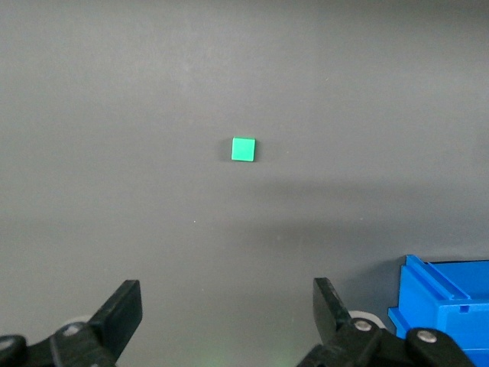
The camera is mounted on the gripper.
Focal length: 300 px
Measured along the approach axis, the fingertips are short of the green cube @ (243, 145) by 34 cm.
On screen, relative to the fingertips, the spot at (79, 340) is lower.
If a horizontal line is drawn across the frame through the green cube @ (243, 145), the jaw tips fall below it.
